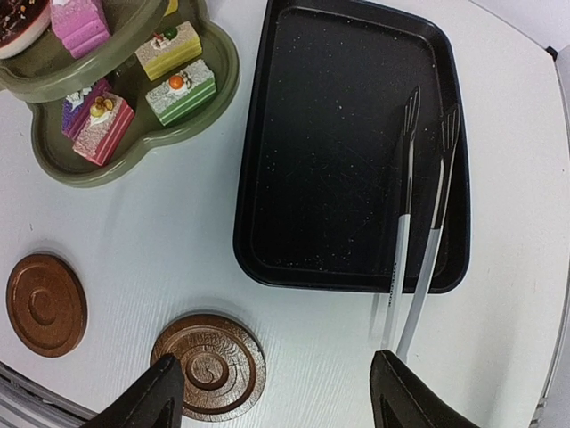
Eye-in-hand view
Relative to where the hand is now, is the small cake at (189, 88) left or right? left
what depth is the small cake at (189, 88) at
(Unit: centimetres) A rough figure will do. 25
Align with the black tray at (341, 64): left or right? right
What distance lies between the brown saucer at (223, 360) and the tips of the gripper (centimetres)? A rough figure will do. 19
